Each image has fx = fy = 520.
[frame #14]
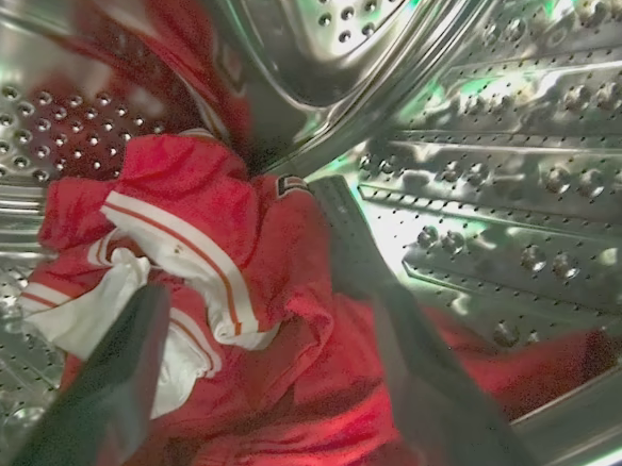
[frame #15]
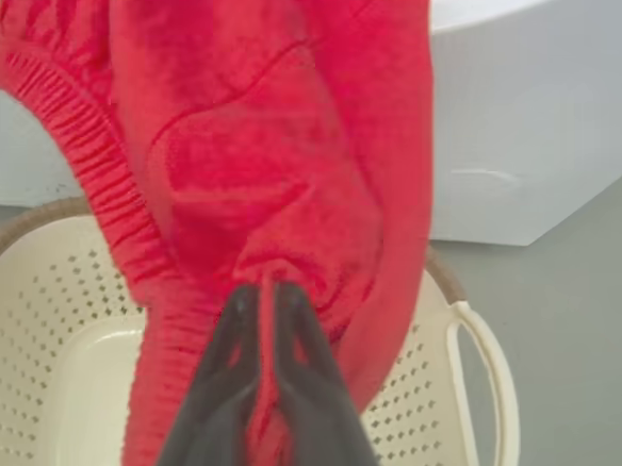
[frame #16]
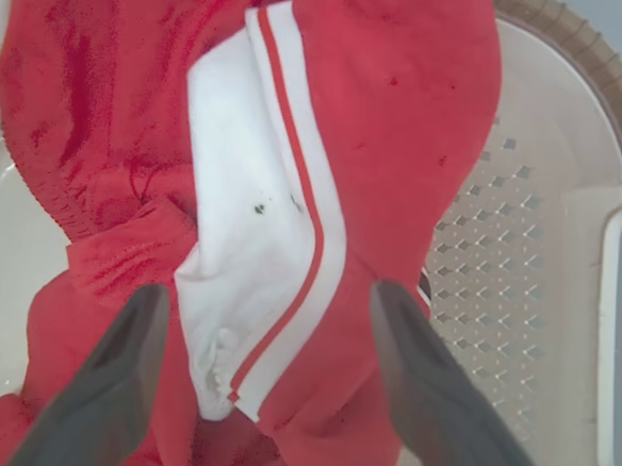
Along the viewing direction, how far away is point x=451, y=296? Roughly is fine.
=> 29 centimetres
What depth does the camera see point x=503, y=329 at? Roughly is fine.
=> 26 centimetres
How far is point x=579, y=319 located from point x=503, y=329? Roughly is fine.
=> 4 centimetres
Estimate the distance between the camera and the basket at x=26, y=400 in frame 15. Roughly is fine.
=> 35 centimetres
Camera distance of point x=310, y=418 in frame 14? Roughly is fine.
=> 22 centimetres
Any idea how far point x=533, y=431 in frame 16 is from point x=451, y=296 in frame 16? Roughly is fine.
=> 8 centimetres
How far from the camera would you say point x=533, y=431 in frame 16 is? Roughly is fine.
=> 23 centimetres
